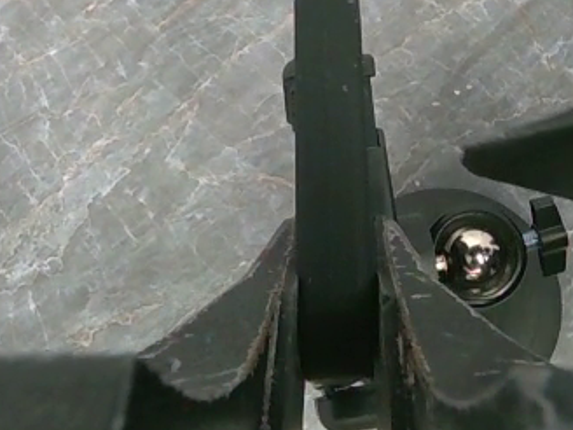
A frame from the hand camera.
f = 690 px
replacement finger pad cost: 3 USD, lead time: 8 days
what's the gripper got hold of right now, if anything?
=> It has a long, straight black bar-like object between its fingers.
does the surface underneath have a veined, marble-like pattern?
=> Yes, it does.
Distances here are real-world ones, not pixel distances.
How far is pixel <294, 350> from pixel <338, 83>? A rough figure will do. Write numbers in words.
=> four centimetres
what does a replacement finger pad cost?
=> 3 USD
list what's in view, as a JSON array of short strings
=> ["dark gripper fingers", "long black bar-like object", "round black base with a shiny metal ball and a black knob", "grey marbled surface"]
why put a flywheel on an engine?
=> A flywheel stores rotational energy and smooths out the speed changes between power strokes.
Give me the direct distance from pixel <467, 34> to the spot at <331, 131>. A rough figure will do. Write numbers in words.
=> twenty-nine centimetres
